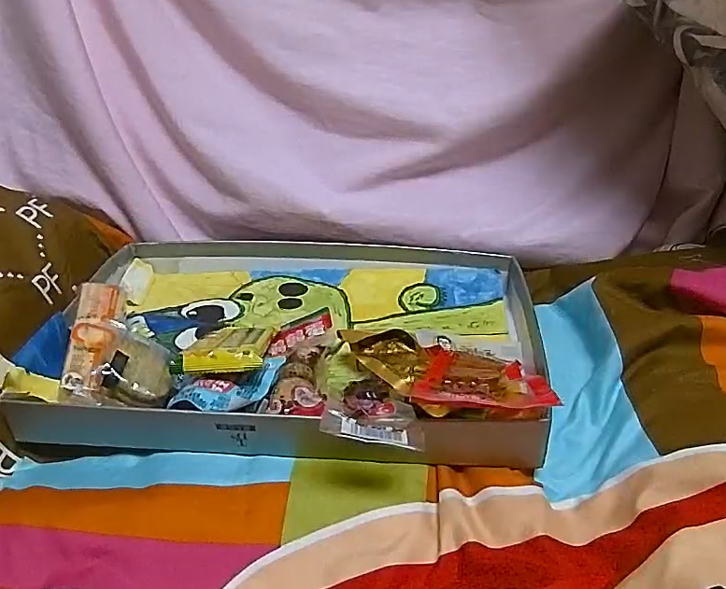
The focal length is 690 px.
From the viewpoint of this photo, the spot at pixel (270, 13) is 629 mm away.
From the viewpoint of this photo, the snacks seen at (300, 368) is 444 mm away.
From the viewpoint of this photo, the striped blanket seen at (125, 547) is 341 mm away.
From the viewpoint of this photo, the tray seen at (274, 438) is 389 mm away.
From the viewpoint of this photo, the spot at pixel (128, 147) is 628 mm away.
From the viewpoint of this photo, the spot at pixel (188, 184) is 633 mm away.
